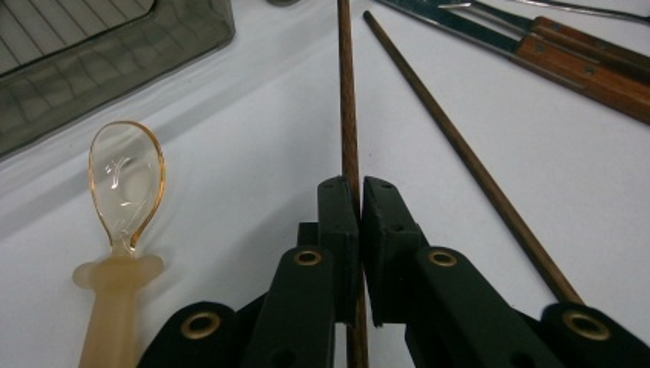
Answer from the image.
Prompt: What is the distance between the camera and the surface at [390, 94]? A rough figure will do.
Response: About 7 in

Prompt: Does the surface at [408, 247] fall at a range of less than 5 in from the camera? Answer yes or no.
Response: Yes

Prompt: Please report the distance between the lens and the surface at [276, 26]. A rough figure will do.
Response: About 7 in

Prompt: Work out how far the surface at [17, 106] is from the camera's viewpoint. A rough figure will do.
Response: About 5 in

Prompt: Which is nearer to the camera, would you say: the surface at [640, 189] or the surface at [446, 256]?
Response: The surface at [446, 256]

Prompt: Estimate the camera's range to the surface at [301, 36]. A rough figure will do.
Response: About 7 in

